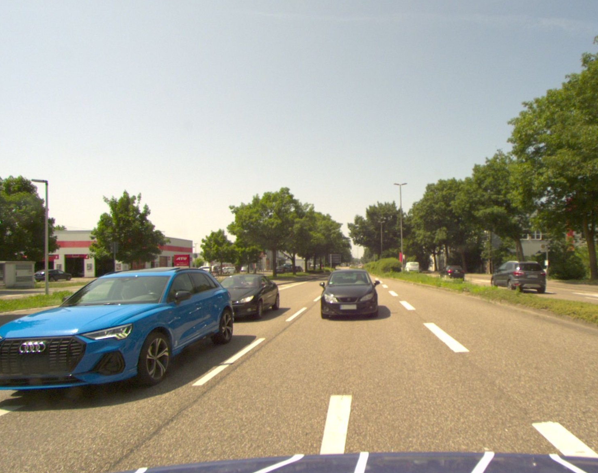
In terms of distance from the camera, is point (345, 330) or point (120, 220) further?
point (120, 220)

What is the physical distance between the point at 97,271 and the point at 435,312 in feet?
198

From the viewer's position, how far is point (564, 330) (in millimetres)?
7549

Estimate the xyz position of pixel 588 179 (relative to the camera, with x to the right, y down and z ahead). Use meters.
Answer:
(18.61, -3.76, 21.13)

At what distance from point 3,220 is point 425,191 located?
54509mm

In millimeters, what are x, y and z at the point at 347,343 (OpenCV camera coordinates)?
(1098, 2293, 7714)

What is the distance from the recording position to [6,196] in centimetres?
3423

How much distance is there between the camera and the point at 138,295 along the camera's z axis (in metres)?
7.20

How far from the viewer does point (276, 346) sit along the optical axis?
7.94 meters

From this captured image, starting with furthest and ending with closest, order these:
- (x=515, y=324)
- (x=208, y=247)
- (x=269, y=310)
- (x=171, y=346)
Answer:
(x=208, y=247), (x=269, y=310), (x=515, y=324), (x=171, y=346)

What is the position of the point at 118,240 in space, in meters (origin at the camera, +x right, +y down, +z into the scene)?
(-15.72, 0.63, 37.04)

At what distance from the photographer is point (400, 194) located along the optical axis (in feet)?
130

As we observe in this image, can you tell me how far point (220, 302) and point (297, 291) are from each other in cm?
1713

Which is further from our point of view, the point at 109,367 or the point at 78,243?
the point at 78,243

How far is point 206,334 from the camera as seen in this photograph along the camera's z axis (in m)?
7.03

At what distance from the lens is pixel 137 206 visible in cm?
3843

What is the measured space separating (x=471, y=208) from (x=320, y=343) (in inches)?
1419

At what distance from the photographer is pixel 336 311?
9985mm

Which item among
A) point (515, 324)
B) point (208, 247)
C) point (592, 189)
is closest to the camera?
point (515, 324)

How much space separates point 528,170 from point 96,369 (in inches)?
1082

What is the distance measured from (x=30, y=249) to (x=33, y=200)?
4244 millimetres

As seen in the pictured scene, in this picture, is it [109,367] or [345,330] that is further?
[345,330]

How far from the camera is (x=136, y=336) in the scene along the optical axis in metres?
5.09
